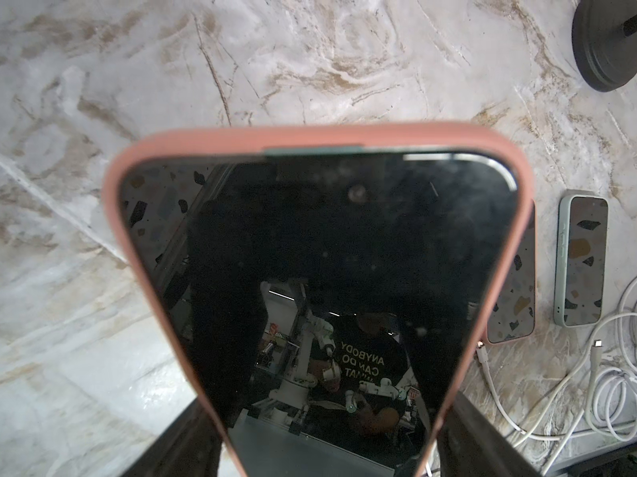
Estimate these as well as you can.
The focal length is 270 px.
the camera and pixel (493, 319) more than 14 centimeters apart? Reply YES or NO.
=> YES.
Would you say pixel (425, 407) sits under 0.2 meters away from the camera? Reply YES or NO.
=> YES.
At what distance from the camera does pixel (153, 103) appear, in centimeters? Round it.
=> 20
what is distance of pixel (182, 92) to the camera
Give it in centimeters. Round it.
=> 20
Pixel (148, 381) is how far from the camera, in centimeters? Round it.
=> 20
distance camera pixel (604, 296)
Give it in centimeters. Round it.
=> 34
